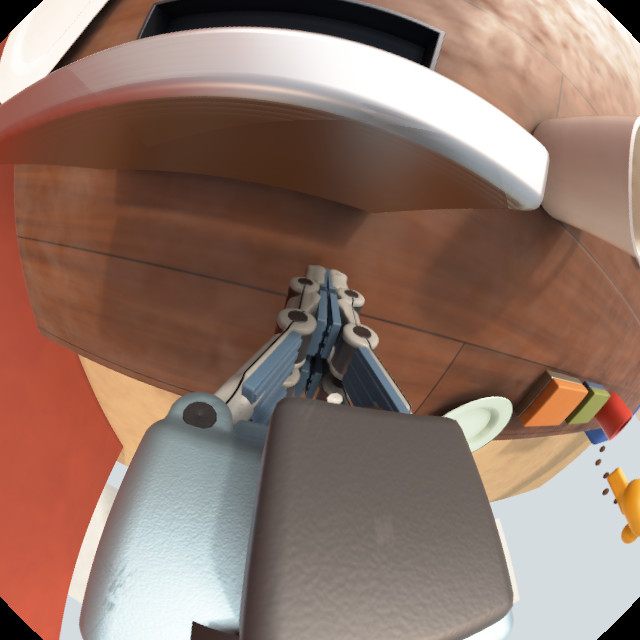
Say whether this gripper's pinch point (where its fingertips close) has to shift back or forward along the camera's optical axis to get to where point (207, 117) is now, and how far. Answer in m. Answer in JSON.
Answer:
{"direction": "back", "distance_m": 0.121}

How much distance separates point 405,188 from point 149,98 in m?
0.053

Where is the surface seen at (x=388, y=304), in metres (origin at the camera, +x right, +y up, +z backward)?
(0.055, 0.013, -0.201)

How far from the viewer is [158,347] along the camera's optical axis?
229 mm

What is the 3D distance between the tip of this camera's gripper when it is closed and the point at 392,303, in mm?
79

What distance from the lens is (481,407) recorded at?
25.5 centimetres

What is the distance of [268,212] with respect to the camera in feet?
0.539

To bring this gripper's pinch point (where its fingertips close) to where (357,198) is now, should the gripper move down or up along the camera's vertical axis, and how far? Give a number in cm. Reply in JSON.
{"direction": "up", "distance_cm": 4.4}

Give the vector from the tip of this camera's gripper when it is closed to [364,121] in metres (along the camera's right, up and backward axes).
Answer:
(0.007, 0.021, 0.126)

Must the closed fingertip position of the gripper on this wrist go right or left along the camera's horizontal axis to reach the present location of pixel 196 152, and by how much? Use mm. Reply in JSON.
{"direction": "left", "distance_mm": 34}

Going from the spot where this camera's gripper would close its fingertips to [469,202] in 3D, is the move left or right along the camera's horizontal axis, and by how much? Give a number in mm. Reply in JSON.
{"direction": "right", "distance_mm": 31}

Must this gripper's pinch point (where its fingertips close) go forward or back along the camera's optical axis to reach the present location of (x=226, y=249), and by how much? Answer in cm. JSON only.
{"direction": "forward", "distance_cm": 2.8}

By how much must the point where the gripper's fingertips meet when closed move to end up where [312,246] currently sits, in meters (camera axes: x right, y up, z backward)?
(-0.003, 0.050, -0.027)

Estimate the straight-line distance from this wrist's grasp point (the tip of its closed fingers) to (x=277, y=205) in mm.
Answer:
81

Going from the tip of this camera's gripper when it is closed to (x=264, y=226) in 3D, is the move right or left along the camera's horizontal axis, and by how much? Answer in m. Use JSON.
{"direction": "left", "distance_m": 0.037}

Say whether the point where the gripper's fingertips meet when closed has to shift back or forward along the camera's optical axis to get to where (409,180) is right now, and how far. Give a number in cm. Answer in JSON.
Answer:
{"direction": "back", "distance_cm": 10.7}

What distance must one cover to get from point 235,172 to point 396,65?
0.091m

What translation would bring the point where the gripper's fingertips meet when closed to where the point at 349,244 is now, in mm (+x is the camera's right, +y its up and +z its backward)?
(23, 51, -26)

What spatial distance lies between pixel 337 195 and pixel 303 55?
83 mm

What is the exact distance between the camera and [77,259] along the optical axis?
17.4 cm
